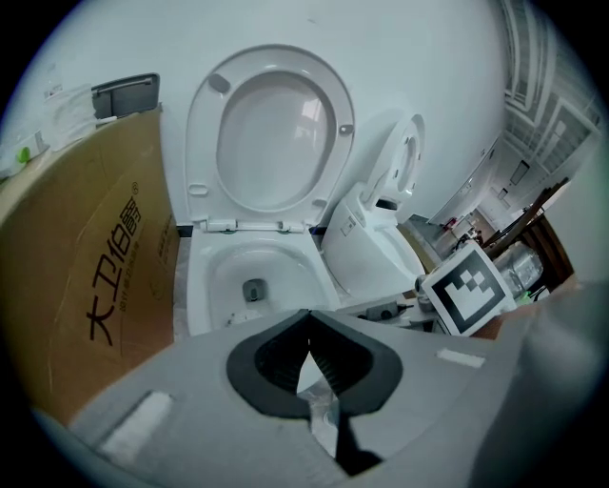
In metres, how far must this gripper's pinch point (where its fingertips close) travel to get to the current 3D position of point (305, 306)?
0.33

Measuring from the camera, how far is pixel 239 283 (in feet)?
1.42

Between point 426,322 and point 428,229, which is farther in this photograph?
point 428,229

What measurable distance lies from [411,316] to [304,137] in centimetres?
34.8

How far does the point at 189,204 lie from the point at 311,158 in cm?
28.8

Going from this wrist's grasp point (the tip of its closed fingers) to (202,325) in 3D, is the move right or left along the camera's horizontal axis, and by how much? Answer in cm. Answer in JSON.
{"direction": "left", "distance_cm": 19.8}

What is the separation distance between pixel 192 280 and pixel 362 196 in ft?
2.41

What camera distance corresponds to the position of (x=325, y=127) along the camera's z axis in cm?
25.9

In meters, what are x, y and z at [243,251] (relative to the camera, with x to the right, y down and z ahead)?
(-0.179, 0.026, 0.391)

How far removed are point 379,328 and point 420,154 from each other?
98.2cm

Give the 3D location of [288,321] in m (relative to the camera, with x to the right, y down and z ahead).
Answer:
(-0.011, 0.051, 0.085)

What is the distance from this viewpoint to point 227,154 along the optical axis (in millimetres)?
231

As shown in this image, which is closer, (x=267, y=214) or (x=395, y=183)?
(x=267, y=214)

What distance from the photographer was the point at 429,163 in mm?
923

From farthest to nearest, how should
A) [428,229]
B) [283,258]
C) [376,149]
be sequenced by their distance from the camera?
[428,229] → [376,149] → [283,258]

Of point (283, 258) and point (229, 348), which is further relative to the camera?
point (283, 258)

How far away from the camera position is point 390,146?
50.5 centimetres

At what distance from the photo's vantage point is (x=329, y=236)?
90.2cm

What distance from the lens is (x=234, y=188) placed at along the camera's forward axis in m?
0.28

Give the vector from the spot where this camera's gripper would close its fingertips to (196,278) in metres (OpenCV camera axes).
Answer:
(-0.238, 0.024, 0.145)

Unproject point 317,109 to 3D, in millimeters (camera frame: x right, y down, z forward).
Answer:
(23, -266, 225)

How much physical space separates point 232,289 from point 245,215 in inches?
9.18

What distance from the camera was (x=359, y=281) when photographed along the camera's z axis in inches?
30.08

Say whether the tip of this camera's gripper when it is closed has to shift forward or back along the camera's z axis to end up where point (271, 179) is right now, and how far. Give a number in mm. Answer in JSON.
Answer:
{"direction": "forward", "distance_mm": 199}

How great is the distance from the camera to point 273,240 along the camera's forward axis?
0.41 metres

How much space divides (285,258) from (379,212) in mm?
545

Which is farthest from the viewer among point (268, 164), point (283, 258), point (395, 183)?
point (395, 183)
